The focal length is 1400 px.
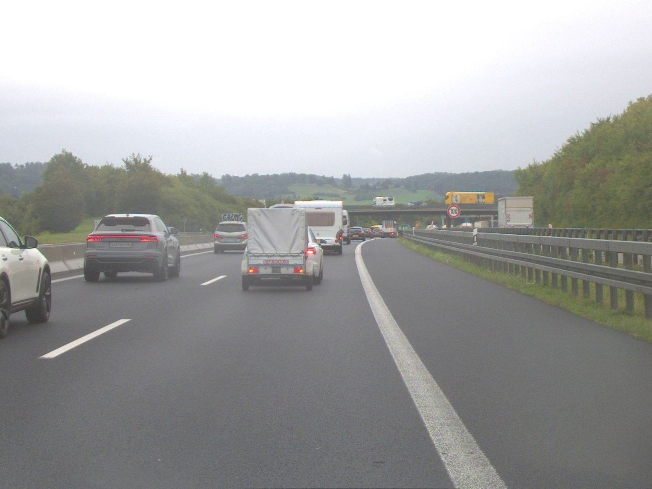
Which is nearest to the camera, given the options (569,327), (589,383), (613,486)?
(613,486)

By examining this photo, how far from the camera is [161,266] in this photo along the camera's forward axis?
34201mm

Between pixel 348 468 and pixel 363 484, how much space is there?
0.55 meters

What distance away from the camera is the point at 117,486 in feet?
26.4

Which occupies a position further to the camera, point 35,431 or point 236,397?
point 236,397

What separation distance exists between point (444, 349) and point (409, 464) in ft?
25.9

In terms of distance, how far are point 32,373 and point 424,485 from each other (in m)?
6.43

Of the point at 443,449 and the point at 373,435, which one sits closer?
the point at 443,449

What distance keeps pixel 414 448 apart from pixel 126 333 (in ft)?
32.0

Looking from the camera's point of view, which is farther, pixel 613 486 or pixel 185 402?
pixel 185 402

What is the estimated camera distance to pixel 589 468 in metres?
8.66

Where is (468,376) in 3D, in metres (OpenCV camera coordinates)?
(1.39, 1.28, 13.61)

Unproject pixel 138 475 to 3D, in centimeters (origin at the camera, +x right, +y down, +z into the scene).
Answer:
(-113, 138, 843)

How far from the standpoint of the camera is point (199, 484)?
811 cm

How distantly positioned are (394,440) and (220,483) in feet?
6.56

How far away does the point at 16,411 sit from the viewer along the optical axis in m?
11.1

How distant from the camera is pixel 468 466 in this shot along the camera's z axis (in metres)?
8.74

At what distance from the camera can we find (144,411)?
11.2m

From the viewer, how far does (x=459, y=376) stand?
13476 millimetres

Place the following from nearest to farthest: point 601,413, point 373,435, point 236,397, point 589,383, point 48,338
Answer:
point 373,435 → point 601,413 → point 236,397 → point 589,383 → point 48,338

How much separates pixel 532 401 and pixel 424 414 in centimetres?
118

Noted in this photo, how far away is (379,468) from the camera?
869cm

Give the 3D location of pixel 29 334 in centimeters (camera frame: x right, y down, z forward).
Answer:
(-385, 117, 1825)
